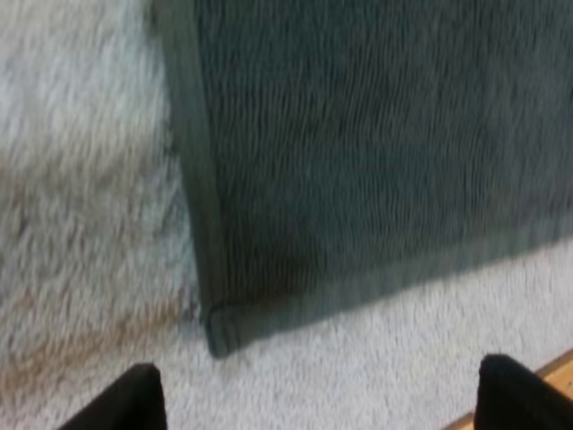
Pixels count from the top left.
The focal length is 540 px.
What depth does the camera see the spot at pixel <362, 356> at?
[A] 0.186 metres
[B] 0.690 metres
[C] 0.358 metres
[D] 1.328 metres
A
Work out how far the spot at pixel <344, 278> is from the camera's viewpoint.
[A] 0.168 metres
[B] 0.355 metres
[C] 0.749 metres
A
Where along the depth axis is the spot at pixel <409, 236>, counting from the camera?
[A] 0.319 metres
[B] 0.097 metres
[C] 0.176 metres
C
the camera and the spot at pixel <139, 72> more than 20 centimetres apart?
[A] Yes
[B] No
B
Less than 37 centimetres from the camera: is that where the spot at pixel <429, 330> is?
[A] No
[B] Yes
B
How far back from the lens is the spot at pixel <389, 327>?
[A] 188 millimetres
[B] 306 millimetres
A
